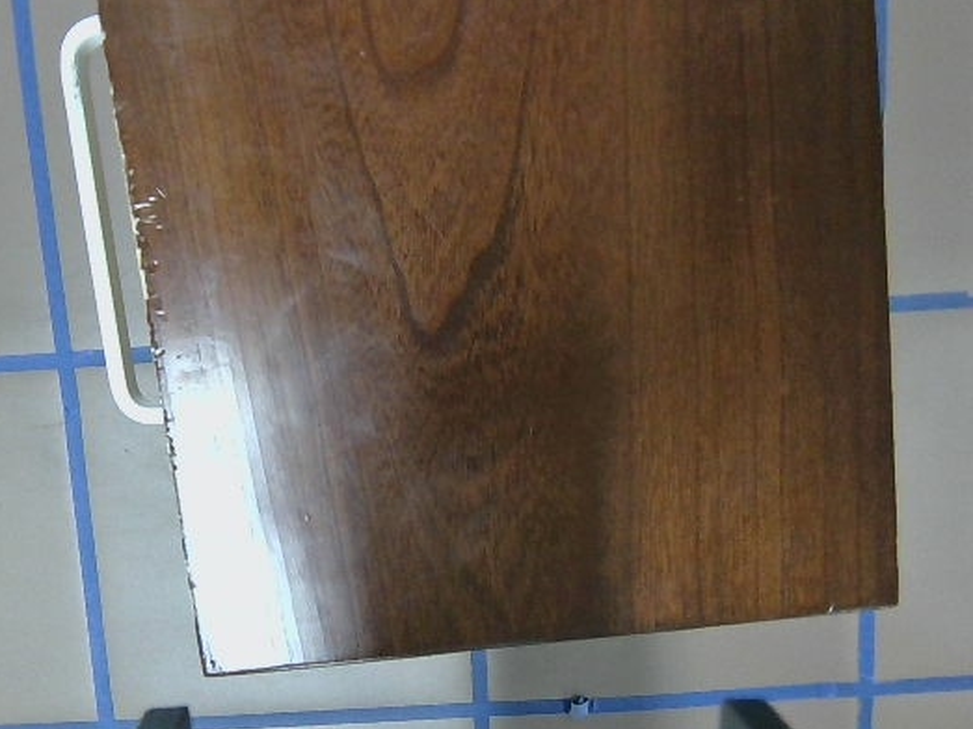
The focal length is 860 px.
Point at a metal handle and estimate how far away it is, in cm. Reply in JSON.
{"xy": [86, 36], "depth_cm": 34.8}
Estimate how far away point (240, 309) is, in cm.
30.5
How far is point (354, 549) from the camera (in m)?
0.313
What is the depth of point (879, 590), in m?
0.306
